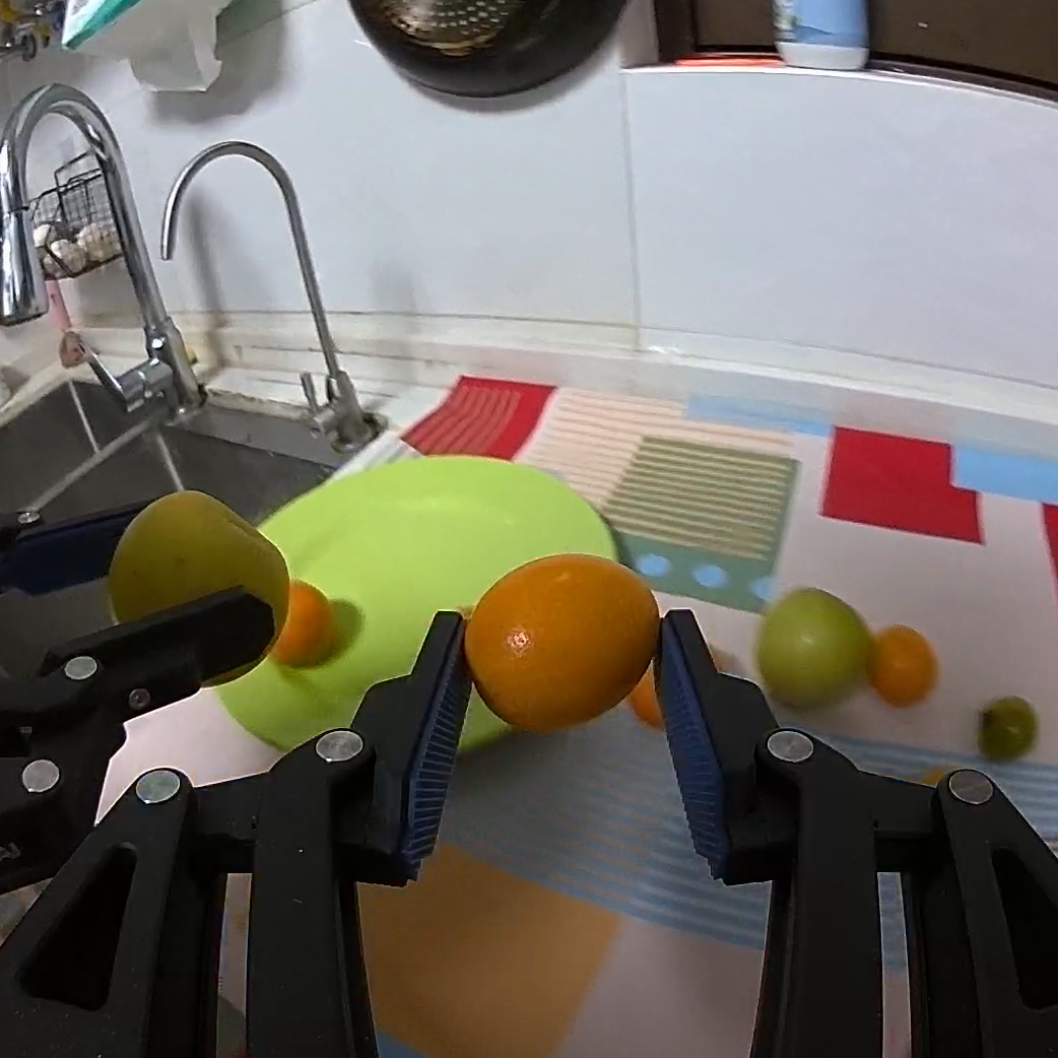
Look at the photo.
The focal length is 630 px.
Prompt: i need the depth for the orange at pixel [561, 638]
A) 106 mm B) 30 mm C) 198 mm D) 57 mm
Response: A) 106 mm

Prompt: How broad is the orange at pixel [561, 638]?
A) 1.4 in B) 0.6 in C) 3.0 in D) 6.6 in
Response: A) 1.4 in

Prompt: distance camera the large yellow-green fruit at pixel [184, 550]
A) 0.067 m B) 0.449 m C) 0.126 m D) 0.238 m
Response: C) 0.126 m

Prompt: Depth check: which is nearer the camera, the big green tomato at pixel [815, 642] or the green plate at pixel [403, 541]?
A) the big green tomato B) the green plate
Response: A) the big green tomato

